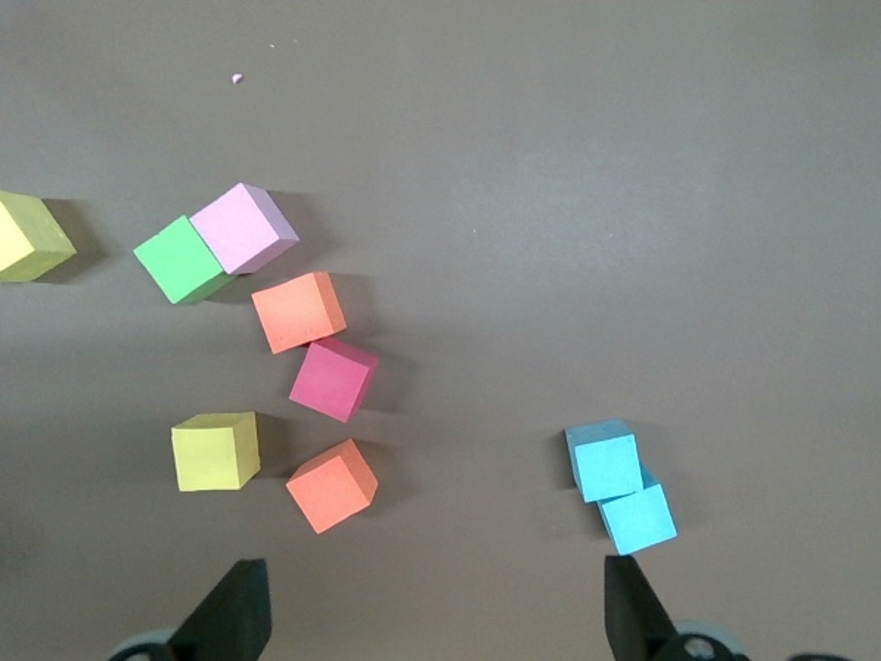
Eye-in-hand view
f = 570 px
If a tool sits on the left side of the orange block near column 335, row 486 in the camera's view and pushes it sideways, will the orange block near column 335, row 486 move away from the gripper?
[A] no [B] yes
A

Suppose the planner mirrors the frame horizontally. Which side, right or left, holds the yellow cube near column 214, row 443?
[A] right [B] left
A

